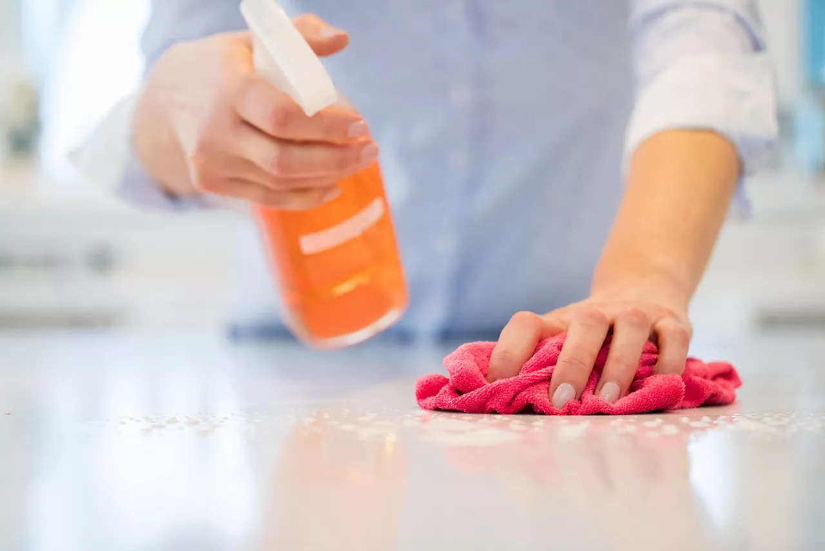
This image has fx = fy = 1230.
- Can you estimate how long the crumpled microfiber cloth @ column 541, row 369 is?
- approx. 16.2 cm
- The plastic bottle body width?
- approx. 8.0 cm
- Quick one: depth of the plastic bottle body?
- approx. 75.9 cm
